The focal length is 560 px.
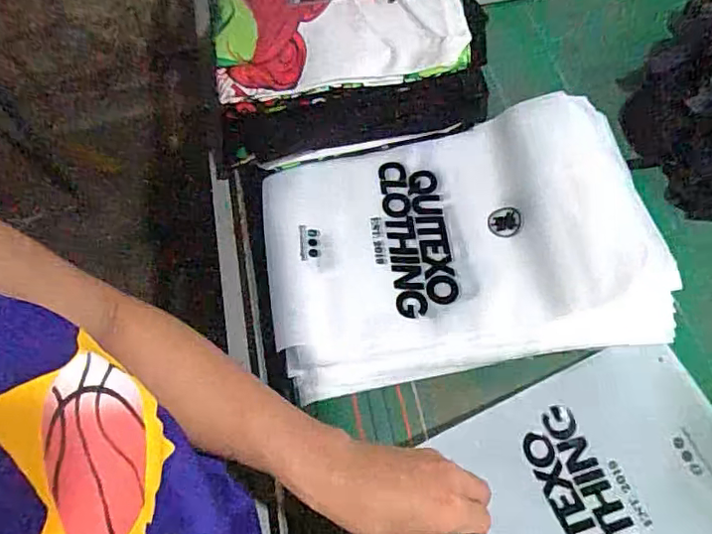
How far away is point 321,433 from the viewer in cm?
40.0

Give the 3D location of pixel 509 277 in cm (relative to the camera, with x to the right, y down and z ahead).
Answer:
(16.2, 1.1, 58.8)

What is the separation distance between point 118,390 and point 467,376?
36.8 cm

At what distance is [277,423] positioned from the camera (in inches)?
15.52

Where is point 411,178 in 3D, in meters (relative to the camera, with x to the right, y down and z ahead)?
(0.066, -0.106, 0.663)

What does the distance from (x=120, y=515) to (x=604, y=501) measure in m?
0.426

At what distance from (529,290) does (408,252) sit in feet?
0.443

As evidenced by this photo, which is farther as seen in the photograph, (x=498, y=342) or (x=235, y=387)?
(x=498, y=342)

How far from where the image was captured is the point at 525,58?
83.6cm

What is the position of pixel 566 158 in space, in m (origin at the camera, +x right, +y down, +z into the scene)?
(0.238, -0.123, 0.630)

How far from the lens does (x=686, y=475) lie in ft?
1.741

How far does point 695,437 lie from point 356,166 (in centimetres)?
45.7

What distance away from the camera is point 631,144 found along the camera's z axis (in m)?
0.734

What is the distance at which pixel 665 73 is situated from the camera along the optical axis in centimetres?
76.3

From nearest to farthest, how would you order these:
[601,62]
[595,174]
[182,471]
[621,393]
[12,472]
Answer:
[12,472] → [182,471] → [621,393] → [595,174] → [601,62]

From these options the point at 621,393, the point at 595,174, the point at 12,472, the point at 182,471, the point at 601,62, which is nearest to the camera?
the point at 12,472

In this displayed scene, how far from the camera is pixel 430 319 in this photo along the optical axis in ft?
1.895

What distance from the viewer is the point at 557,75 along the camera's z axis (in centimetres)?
83.2

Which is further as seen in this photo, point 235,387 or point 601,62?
point 601,62

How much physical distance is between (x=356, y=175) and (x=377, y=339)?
21.1 cm

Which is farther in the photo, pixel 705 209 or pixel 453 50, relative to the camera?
pixel 705 209

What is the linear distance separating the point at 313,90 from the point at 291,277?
203 millimetres

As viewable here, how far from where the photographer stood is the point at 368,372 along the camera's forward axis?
56.3cm
